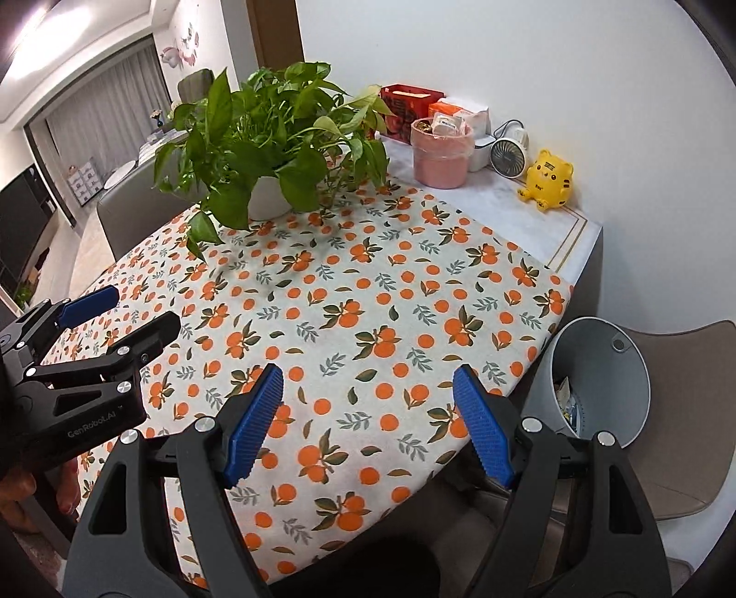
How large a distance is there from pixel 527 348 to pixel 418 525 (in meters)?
0.41

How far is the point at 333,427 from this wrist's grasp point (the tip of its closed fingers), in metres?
0.21

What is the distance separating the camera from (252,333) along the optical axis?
0.39m

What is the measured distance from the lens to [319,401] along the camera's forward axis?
31.8 cm

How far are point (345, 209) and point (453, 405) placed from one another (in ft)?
1.35

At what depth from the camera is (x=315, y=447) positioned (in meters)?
0.28

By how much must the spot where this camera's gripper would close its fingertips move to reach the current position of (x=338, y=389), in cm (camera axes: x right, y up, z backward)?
(-3.6, -7.6, -19.8)

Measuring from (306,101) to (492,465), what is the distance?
50.6 centimetres

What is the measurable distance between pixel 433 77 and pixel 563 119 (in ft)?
1.27

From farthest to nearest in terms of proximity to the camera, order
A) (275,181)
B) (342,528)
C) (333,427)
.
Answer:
(275,181) > (333,427) > (342,528)

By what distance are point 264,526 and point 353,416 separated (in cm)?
17.5

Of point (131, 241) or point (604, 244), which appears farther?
point (131, 241)

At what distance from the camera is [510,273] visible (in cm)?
41.5

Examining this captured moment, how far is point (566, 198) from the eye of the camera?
1.606 ft

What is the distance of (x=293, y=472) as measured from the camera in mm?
262

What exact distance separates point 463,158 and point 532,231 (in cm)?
20.5

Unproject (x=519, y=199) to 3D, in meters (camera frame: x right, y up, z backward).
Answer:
(0.342, 0.216, -0.545)

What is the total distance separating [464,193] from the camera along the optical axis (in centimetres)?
56.0

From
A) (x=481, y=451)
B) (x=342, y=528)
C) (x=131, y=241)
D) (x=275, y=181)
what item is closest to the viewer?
(x=481, y=451)

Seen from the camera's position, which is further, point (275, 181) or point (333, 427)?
point (275, 181)

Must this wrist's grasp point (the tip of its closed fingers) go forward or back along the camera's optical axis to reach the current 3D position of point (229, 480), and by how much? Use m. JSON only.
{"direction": "back", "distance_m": 0.066}

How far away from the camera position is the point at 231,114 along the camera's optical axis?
0.920 feet

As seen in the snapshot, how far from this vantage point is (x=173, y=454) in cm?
6.5

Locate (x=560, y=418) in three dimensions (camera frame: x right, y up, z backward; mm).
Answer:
(249, -158, -277)

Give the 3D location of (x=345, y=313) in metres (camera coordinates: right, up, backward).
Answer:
(-0.030, -0.025, -0.395)

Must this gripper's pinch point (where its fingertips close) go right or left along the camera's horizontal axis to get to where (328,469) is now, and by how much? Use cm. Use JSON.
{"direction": "left", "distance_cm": 4.3}
